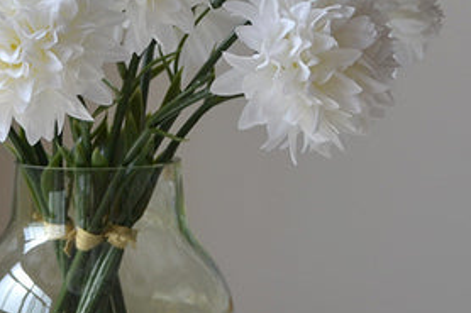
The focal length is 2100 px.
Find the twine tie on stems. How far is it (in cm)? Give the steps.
Position in the image: (88, 237)
Opposite edges: (44, 234), (136, 239)
Apparent size = sqrt((136 - 44)^2 + (239 - 234)^2) = 92 px
Actual size ≈ 4.1 cm
Depth = focal length * actual size / apparent size = 2100 * 4.1 / 92 = 93.6 cm
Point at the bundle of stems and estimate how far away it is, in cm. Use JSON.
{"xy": [94, 258], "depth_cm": 94.6}
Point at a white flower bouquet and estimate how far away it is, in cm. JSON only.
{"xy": [117, 12], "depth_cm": 87.5}
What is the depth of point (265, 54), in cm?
87.1
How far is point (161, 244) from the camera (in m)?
0.959
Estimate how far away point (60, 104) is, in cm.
86.5
